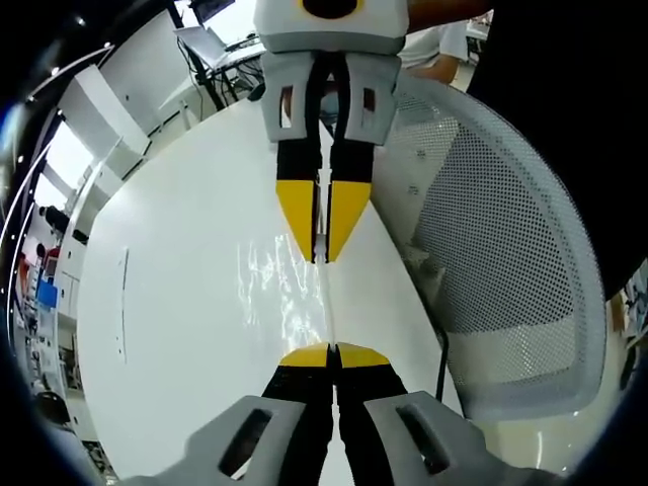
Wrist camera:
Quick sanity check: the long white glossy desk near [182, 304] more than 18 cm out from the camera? Yes.
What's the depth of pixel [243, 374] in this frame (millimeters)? Around 223 mm.
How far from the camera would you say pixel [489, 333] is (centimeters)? It's 17.6 cm away.
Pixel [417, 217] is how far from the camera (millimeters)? 264 mm or so.
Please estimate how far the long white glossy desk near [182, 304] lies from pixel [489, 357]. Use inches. It comes to 17.4 in.
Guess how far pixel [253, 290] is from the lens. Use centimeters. The depth is 27.1 cm.
